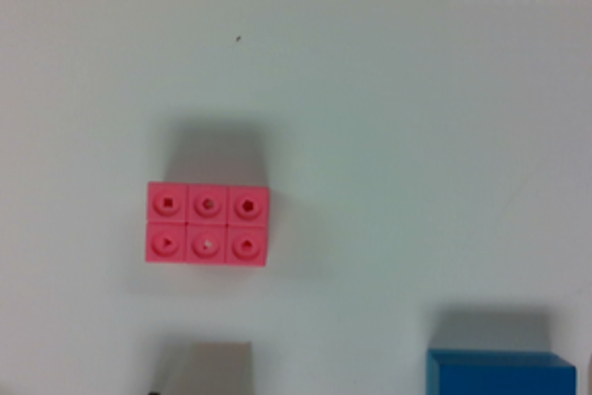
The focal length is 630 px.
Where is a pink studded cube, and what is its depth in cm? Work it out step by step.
Location: (247, 202)
Opposite edges: (229, 206), (268, 206)
Apparent size = 268 - 229 = 39 px
True size ~ 1.9 cm
Depth = focal length * true size / apparent size = 630 * 1.9 / 39 = 30.7 cm
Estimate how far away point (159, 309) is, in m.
0.338
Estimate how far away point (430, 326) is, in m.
0.338
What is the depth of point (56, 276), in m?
0.338
